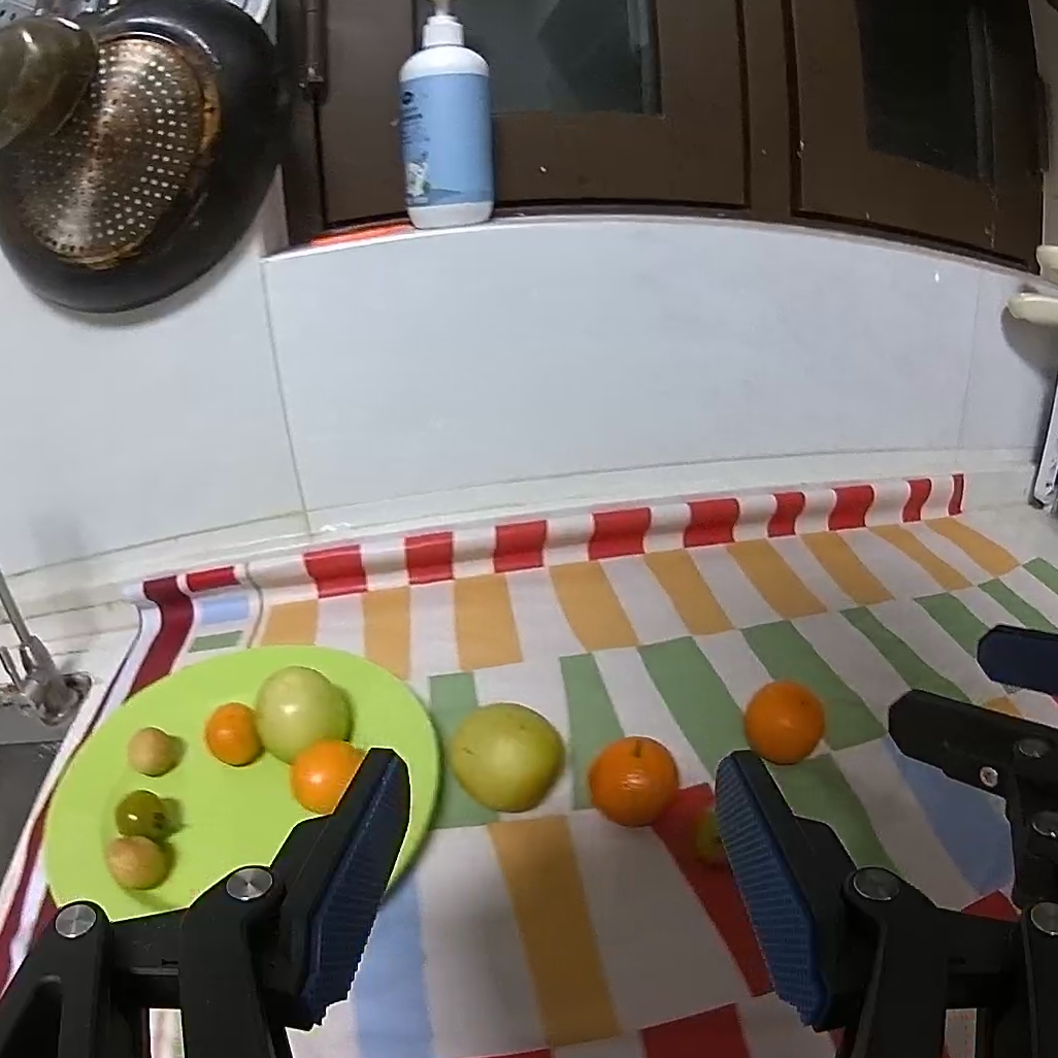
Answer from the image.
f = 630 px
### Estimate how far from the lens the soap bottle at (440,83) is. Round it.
30cm.

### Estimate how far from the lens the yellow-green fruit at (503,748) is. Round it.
26cm.

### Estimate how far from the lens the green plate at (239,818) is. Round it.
27cm.

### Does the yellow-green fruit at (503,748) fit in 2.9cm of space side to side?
No.

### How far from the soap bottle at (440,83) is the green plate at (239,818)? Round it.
45cm.

